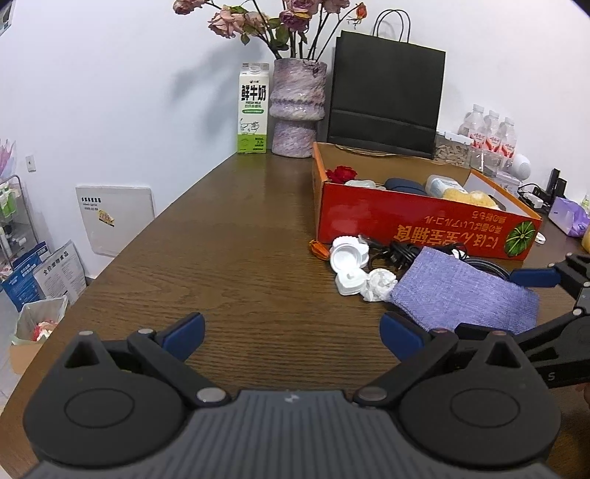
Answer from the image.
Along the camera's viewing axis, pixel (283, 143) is 62.3 cm out.
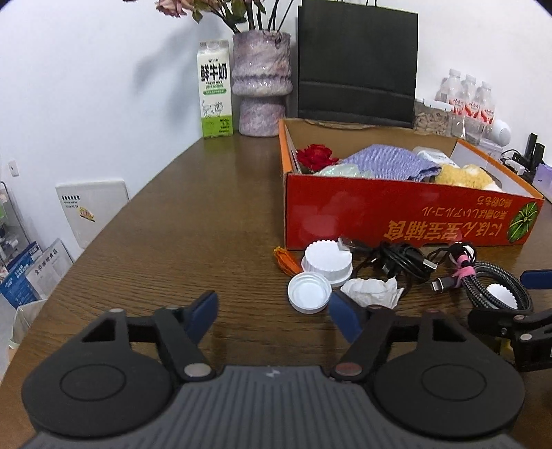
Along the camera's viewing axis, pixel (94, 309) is 16.4 cm out.
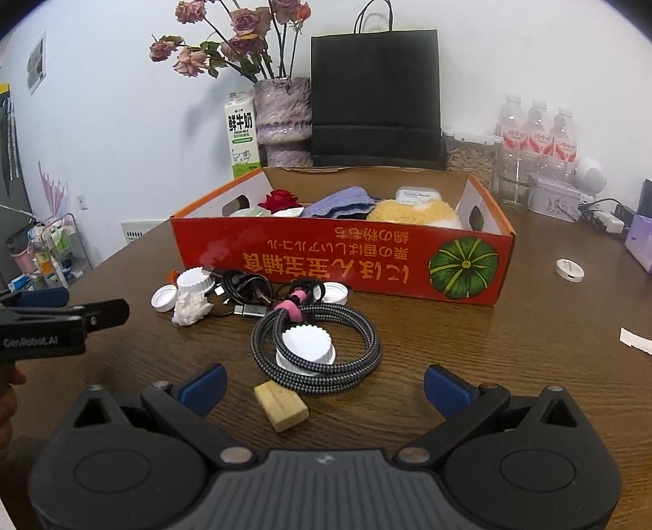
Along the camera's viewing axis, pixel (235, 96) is 57.8 cm out.
